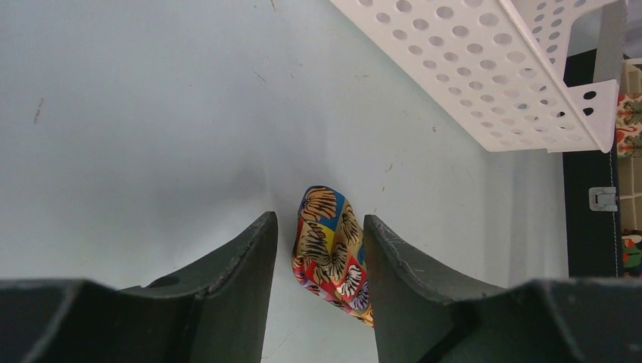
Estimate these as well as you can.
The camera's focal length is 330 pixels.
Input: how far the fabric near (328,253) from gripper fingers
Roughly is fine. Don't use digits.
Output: two centimetres
